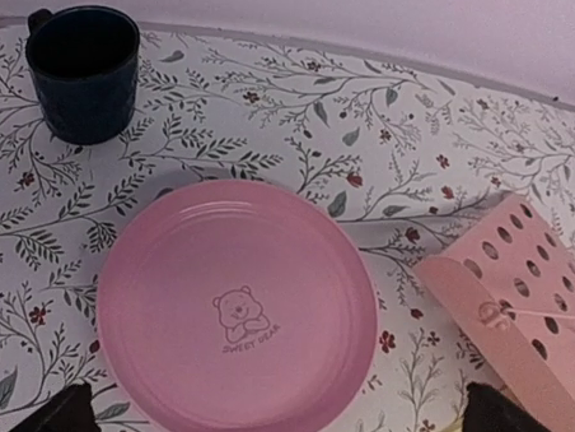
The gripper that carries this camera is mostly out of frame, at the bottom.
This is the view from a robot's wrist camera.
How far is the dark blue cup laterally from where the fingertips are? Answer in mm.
left by 167 mm
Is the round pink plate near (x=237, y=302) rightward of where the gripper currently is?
no
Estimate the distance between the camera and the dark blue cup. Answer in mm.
329 mm
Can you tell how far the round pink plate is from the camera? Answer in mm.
306 mm
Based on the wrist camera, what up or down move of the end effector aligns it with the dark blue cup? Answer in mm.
up by 58 mm
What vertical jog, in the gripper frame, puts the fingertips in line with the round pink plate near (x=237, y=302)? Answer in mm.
down by 115 mm
